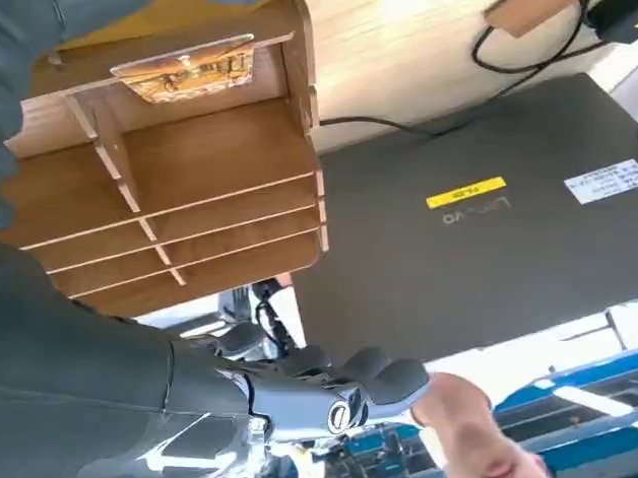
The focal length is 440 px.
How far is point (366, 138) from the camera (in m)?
0.494
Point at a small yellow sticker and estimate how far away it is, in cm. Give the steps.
Location: (496, 183)
Edge pixels: (427, 204), (503, 180)
Size in pixels = √((503 - 427)² + (204 - 180)²) = 80 px
True size ≈ 7.8 cm
Distance from the camera = focal length · true size / size in pixels = 440 · 7.8 / 80 = 42.9 cm
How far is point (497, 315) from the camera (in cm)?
36.2
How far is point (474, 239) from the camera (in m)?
0.403
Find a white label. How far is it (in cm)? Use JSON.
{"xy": [618, 178], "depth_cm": 40.3}
